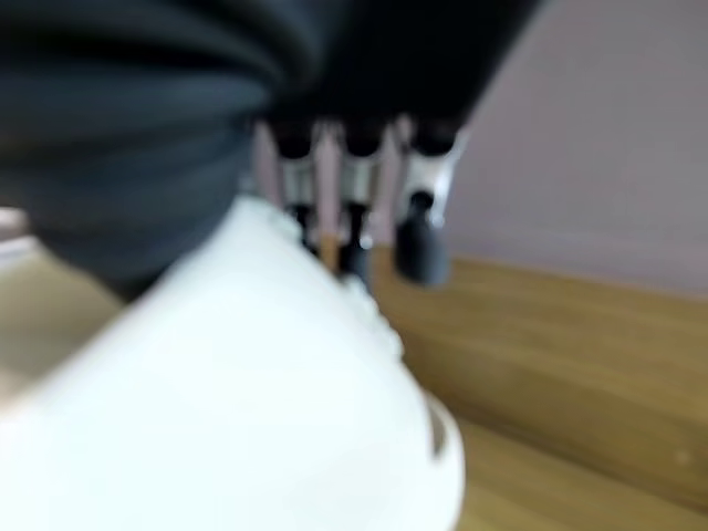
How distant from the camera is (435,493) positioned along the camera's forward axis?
0.363 ft

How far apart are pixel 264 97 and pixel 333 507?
8.3cm

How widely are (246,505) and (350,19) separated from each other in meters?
0.089

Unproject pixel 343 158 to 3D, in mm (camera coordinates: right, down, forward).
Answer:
(2, -43, 121)

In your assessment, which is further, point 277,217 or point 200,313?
point 277,217

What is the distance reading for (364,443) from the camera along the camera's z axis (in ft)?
0.269

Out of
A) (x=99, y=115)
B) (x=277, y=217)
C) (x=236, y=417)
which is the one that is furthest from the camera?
(x=277, y=217)

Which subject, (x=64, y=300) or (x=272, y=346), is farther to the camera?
(x=64, y=300)

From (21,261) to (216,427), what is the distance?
0.360 feet

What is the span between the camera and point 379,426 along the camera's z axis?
8.5 cm

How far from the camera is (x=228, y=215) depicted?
0.075m

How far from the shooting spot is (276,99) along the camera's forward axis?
75mm

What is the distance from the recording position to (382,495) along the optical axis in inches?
3.43

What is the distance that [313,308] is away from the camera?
0.291 ft

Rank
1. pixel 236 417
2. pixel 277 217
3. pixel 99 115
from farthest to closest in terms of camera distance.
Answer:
pixel 277 217 > pixel 236 417 > pixel 99 115

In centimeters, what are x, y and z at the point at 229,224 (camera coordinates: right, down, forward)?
(-2.5, -1.3, 8.0)

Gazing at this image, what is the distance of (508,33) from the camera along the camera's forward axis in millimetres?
66

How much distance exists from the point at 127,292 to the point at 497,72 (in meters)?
0.089

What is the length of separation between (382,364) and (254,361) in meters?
0.041

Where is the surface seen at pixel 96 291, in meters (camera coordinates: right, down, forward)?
(-0.079, 0.003, 0.116)

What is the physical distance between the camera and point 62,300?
0.112 metres

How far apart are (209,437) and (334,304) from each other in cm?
4.7

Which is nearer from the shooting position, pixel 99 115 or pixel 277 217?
pixel 99 115
